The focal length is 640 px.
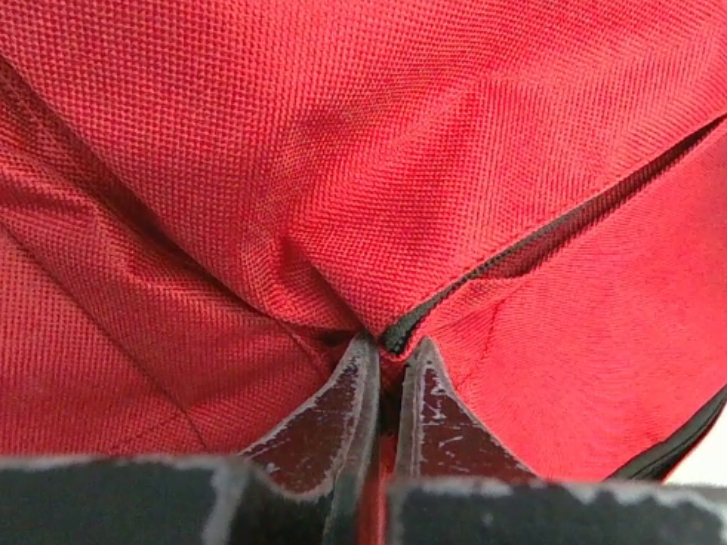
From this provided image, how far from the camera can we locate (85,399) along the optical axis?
0.556 ft

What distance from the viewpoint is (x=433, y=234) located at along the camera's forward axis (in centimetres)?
13.7

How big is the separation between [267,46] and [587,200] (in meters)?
0.093

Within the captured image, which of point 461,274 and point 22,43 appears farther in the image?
point 461,274

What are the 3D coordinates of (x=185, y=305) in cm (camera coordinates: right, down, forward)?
(-3.9, 0.7, 14.5)

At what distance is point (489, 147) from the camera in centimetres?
14.0

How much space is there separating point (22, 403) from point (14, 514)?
0.148 meters

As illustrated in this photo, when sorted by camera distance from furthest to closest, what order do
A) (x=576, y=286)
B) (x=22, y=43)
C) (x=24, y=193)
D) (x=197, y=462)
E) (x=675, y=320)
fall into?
(x=675, y=320)
(x=576, y=286)
(x=24, y=193)
(x=22, y=43)
(x=197, y=462)

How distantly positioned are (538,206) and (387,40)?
0.052 meters

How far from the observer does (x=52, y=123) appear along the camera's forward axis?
129 millimetres

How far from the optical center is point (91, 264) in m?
0.142

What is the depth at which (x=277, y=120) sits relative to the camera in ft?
0.390

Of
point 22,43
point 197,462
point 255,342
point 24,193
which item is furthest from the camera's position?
point 255,342

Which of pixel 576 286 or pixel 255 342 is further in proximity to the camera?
pixel 576 286

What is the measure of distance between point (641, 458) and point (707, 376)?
0.178 feet

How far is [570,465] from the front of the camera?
0.821 ft

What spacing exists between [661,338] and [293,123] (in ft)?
0.689

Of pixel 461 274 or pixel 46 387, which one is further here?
pixel 46 387

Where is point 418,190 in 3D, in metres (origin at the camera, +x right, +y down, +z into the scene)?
(0.012, -0.018, 0.138)

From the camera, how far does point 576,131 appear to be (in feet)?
0.476

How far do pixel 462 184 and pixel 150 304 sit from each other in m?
0.074

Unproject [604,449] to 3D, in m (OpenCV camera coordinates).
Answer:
(0.103, 0.075, 0.262)

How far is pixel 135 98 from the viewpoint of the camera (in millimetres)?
114
